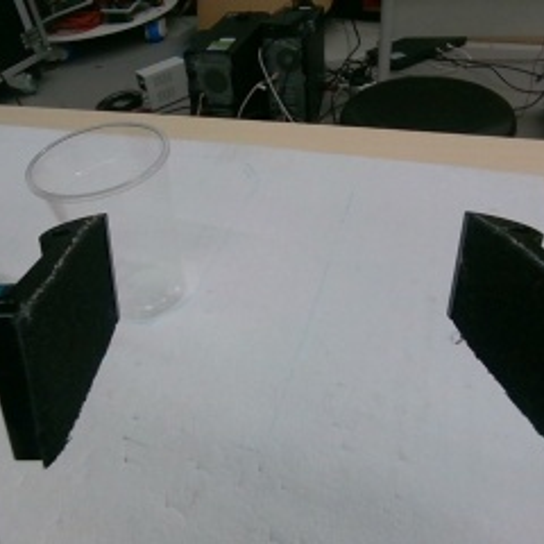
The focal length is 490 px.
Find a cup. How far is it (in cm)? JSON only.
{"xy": [96, 173], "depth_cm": 26.7}
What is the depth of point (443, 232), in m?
0.313
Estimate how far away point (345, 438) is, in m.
0.219
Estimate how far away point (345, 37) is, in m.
2.366
